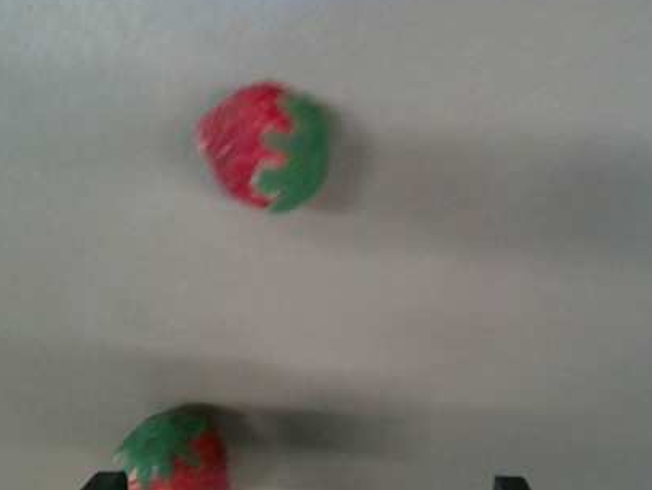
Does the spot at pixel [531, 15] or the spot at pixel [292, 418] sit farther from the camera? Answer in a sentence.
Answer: Between the spot at pixel [531, 15] and the spot at pixel [292, 418], the more distant from the lens is the spot at pixel [292, 418].
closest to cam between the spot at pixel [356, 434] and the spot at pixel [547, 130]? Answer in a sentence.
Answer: Weighing the spot at pixel [356, 434] against the spot at pixel [547, 130] for camera distance, the nearer is the spot at pixel [547, 130].
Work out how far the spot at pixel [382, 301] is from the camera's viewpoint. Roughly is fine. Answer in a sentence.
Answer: The spot at pixel [382, 301] has a depth from the camera of 184 mm.
